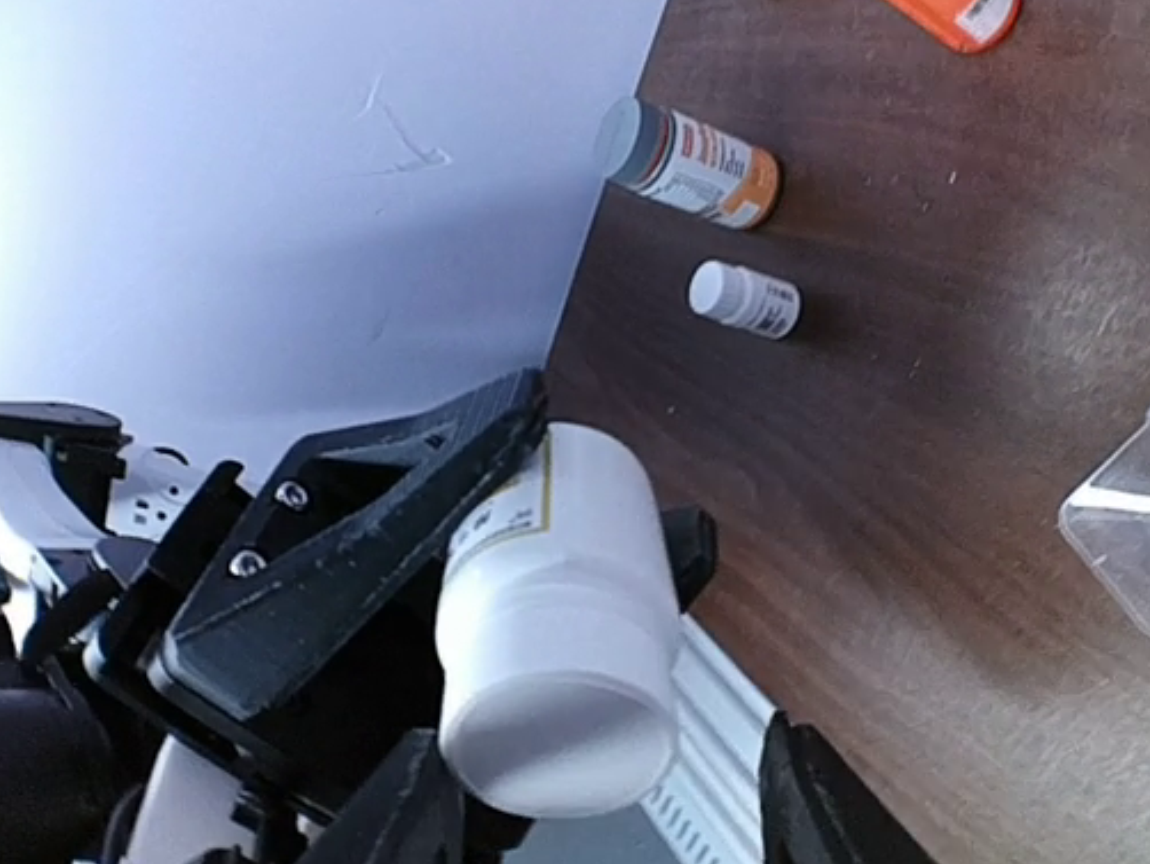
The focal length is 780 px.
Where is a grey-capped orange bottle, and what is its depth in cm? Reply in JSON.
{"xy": [690, 163], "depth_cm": 43.1}
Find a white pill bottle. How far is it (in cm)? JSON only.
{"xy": [569, 608], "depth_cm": 8.8}
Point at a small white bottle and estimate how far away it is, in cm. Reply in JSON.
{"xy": [745, 296], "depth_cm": 41.4}
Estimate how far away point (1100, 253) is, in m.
0.28
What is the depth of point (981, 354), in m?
0.32
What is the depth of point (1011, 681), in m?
0.27
